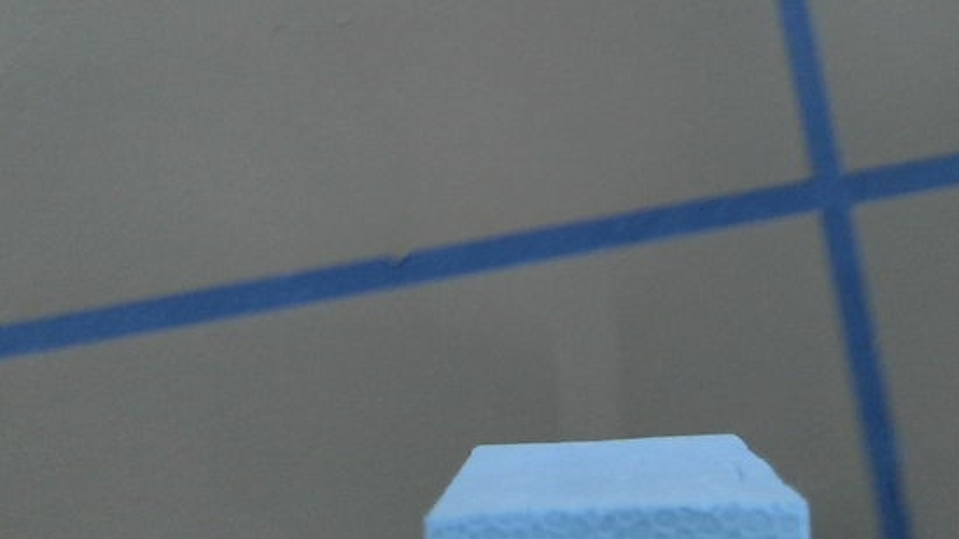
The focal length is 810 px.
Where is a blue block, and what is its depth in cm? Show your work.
Pixel: (686, 518)
Endpoints: (426, 518), (807, 518)
Size in the image = 807 - 426 = 381 px
True size: about 6.6 cm
Depth = focal length * true size / size in the image = 810 * 6.6 / 381 = 14.0 cm
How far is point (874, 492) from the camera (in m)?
0.24
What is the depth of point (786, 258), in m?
0.25
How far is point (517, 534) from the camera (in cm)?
14.2
